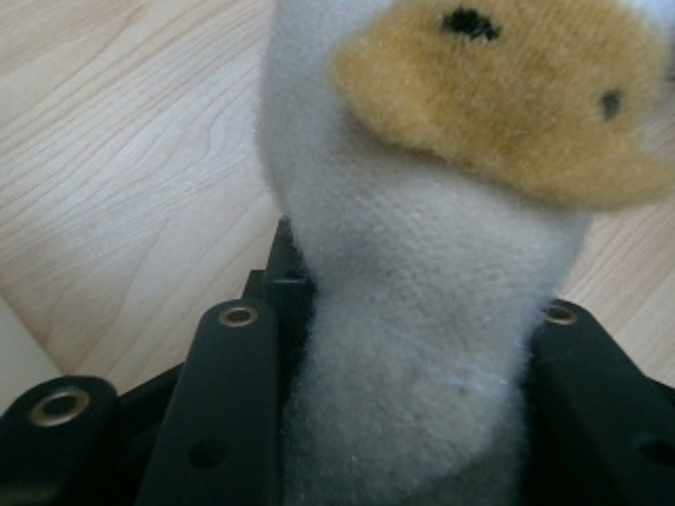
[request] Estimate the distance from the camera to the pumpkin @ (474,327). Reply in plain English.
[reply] I can't tell, because I don't see any pumpkin.
[request] Which one is more distant from the lens: the spot at (159,83) or the plush duck @ (420,277)? Reply in plain English.
[reply] It would be the spot at (159,83).
[request] Estimate how far from the lens the spot at (36,182) is. Reply in plain English.
[reply] The depth is 7.8 in.
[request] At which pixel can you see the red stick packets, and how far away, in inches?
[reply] No red stick packets in view, so I can't say.
